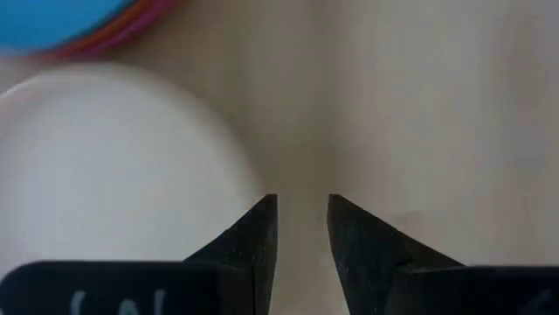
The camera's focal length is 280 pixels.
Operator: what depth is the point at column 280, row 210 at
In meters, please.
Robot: Approximately 0.213 m
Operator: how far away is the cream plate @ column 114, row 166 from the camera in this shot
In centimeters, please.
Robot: Approximately 18.4 cm
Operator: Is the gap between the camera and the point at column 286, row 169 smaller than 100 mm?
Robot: No
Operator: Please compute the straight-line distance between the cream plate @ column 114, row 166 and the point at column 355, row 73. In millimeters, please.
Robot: Approximately 175 mm
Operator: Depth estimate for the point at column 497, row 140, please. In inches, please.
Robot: Approximately 7.6 in
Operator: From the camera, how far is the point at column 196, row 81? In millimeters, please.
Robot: Approximately 213 mm
